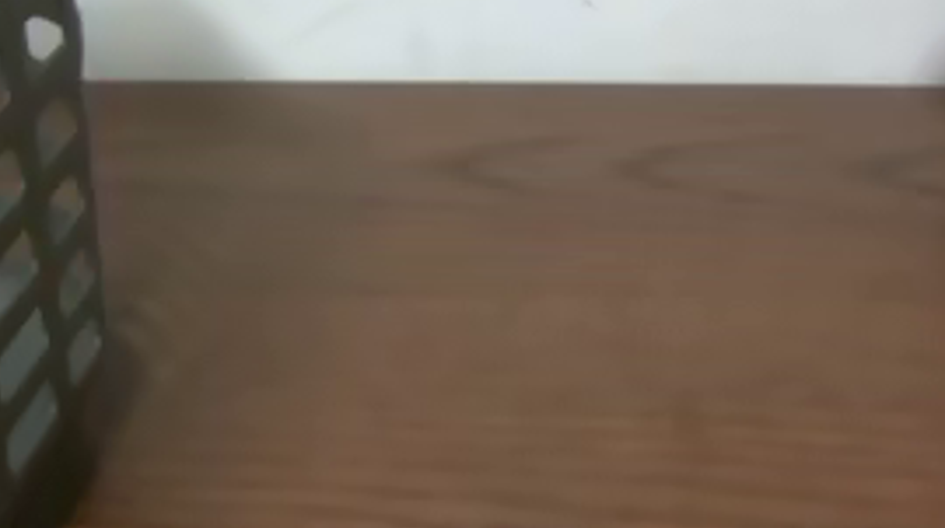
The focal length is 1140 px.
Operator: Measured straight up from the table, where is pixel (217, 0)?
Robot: 5.5 centimetres
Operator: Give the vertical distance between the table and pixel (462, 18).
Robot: 4.5 centimetres
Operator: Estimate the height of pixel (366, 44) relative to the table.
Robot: 3.1 centimetres
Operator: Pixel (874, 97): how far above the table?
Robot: 0.0 centimetres
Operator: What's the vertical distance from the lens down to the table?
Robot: 24.4 centimetres
